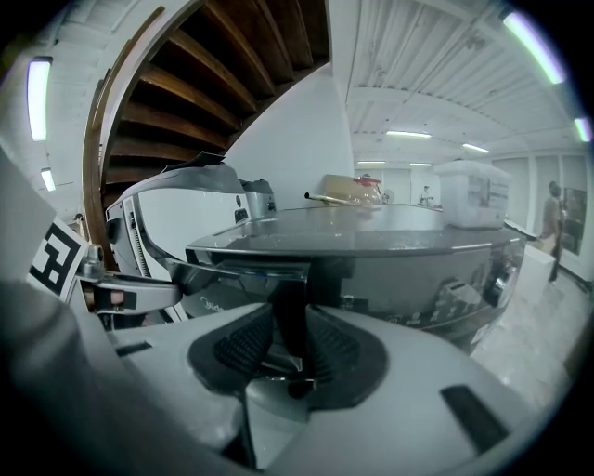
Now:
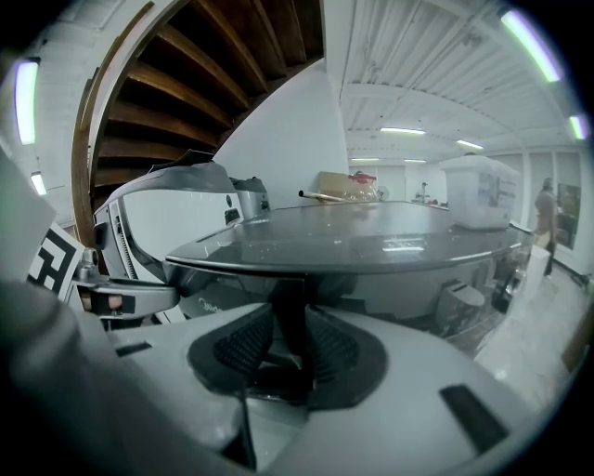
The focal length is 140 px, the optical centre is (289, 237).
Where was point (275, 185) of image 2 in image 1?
[281, 187]
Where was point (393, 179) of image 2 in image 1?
[399, 183]
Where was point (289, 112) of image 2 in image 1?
[296, 116]
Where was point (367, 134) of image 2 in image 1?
[372, 137]
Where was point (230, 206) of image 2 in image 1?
[239, 206]
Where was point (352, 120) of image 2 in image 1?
[358, 123]
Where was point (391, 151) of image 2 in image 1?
[397, 154]
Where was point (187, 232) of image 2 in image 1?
[200, 229]
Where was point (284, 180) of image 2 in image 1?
[291, 182]
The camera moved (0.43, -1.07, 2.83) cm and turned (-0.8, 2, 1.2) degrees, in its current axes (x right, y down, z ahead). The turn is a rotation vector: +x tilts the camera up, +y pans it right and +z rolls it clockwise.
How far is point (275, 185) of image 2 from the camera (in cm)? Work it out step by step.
In image 1: (281, 187)
Lens distortion: small
Corrected for the turn = (281, 187) rotated by (0.8, -2, -1.2) degrees = (275, 185)
Disparity in x = 275 - 275 = 0 px, too small to triangulate
Depth ~ 144.3 cm
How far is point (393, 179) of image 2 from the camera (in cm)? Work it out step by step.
In image 1: (399, 183)
Lens distortion: too large to triangulate
Depth ~ 432.7 cm
